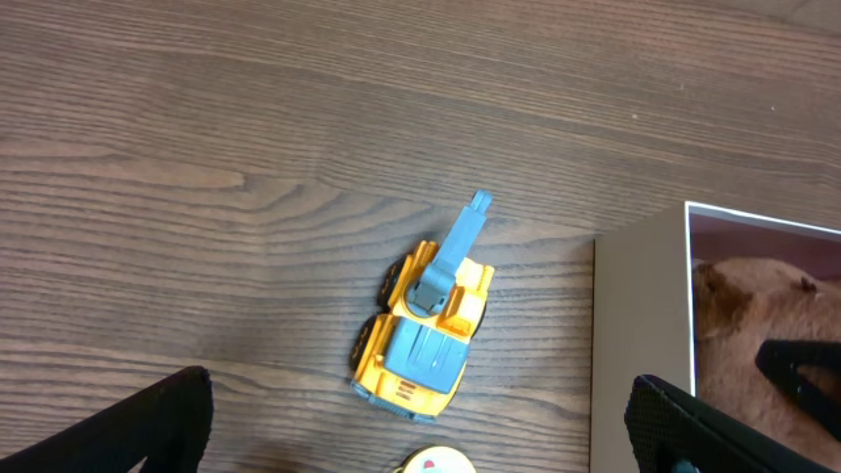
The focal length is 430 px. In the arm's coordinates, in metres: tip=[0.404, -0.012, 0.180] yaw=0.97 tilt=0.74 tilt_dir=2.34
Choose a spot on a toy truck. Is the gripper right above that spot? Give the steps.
Toy truck: at (413, 343)
Where the gripper would land: (371, 368)
Gap right in the image ≈ 0.018 m
Gap up in the image ≈ 0.014 m
Image right, in the arm's axes = (cos(yaw), sin(yaw)) = (cos(0.97), sin(0.97)) = (0.565, 0.825)
Image up, in the arm's axes = (-sin(yaw), cos(yaw)) = (-0.825, 0.565)
Move = gap right · image right + gap up · image up = 0.018 · (0.565, 0.825) + 0.014 · (-0.825, 0.565) = (-0.001, 0.023) m
New position = tip + move = (0.404, -0.012) + (-0.001, 0.023) = (0.403, 0.011) m
Length of the move = √((-0.001)² + 0.023²) = 0.023 m
Lined up (within 0.02 m)? 0.023 ≥ 0.02, so no
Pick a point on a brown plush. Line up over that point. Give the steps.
Brown plush: at (760, 301)
Where the gripper would land: (371, 368)
Gap right in the image ≈ 0.209 m
Gap up in the image ≈ 0.038 m
Image right, in the arm's axes = (cos(yaw), sin(yaw)) = (cos(0.97), sin(0.97)) = (0.565, 0.825)
Image up, in the arm's axes = (-sin(yaw), cos(yaw)) = (-0.825, 0.565)
Move = gap right · image right + gap up · image up = 0.209 · (0.565, 0.825) + 0.038 · (-0.825, 0.565) = (0.087, 0.194) m
New position = tip + move = (0.404, -0.012) + (0.087, 0.194) = (0.491, 0.182) m
Length of the move = √(0.087² + 0.194²) = 0.213 m
Lined up before moving (within 0.02 m)? 0.213 ≥ 0.02, so no
